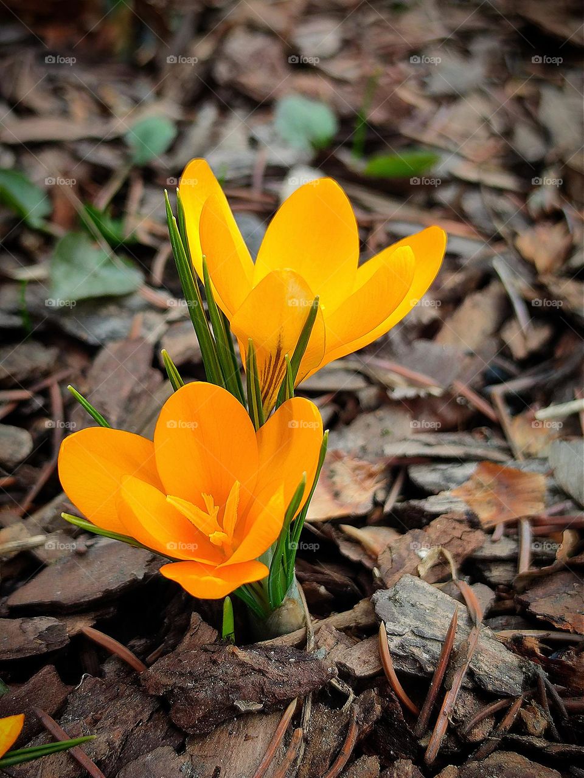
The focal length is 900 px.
Operator: How about the crocus petal located at (278, 327), does it exceed 8 mm across?
A) No
B) Yes
Robot: B
Operator: More than 90 mm wide: is that true of the orange crocus flower located at (303, 274)?
A) No
B) Yes
Robot: A
Operator: How far should the jaws open to grab the twig located at (452, 699)?
Robot: 3 mm
Operator: To grasp the wood bark chip located at (231, 681), what opening width is needed?
Robot: 15 mm
